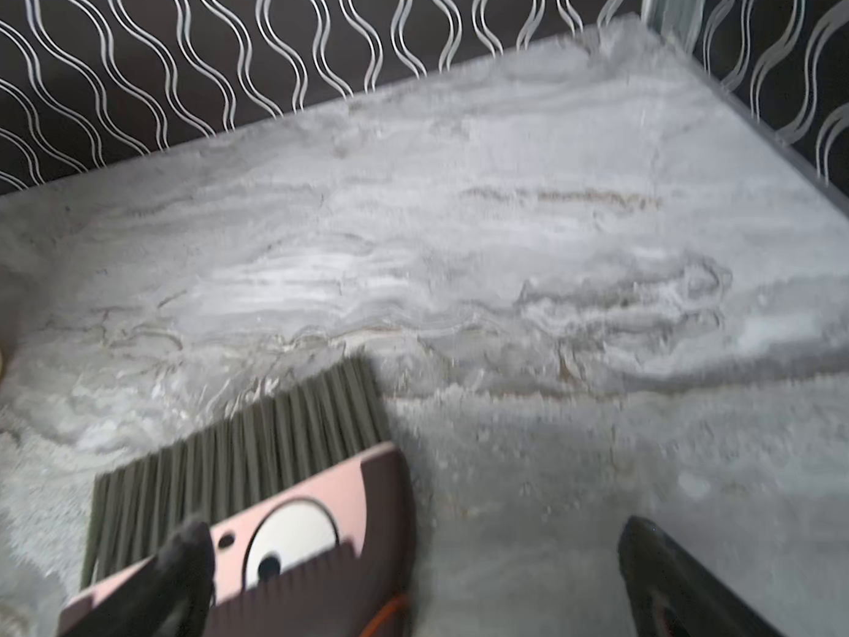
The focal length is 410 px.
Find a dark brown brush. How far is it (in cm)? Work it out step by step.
Pixel: (300, 431)
Endpoints: (87, 533), (376, 392)
Apparent size = √((376 - 87)² + (533 - 392)²) = 322 px
True size ≈ 14.9 cm
Depth = focal length × true size / apparent size = 410 × 14.9 / 322 = 19.0 cm
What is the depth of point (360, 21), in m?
0.405
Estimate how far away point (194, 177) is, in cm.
38.7
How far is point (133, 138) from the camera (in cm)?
46.7
